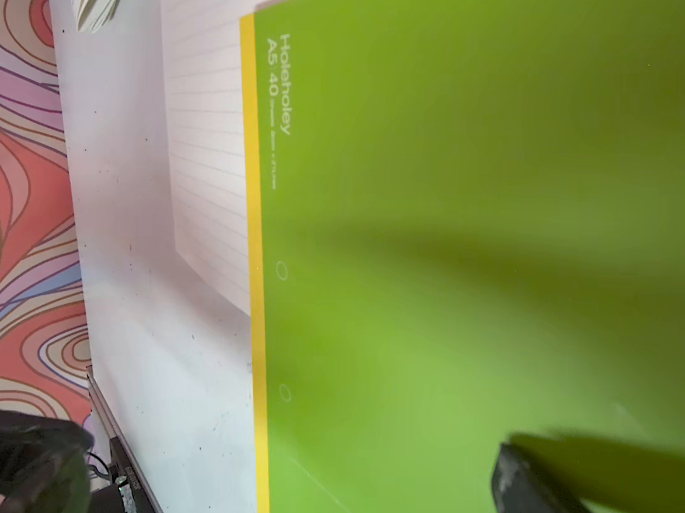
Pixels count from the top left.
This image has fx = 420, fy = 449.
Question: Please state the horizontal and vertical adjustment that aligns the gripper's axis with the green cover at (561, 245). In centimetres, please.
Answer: 5.1 centimetres to the right, then 4.8 centimetres up

